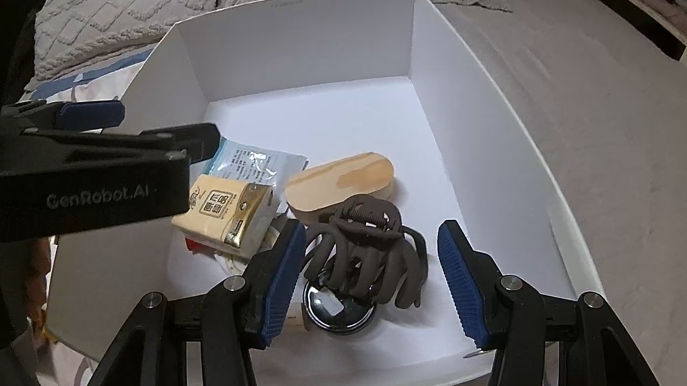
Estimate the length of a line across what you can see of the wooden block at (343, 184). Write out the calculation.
Physical size ≈ 8.4 cm
Edges: (288, 202), (393, 168)
Size in the image = √((393 - 288)² + (202 - 168)²) = 110 px
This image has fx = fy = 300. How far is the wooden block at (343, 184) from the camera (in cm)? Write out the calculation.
Depth = focal length · physical size / size in the image = 300 · 8.4 / 110 = 22.9 cm
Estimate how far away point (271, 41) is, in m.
0.283
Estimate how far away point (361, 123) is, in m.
0.296
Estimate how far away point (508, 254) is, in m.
0.151
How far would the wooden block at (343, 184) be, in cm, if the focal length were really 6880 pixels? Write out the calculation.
Depth = focal length · physical size / size in the image = 6880 · 8.4 / 110 = 525.4 cm
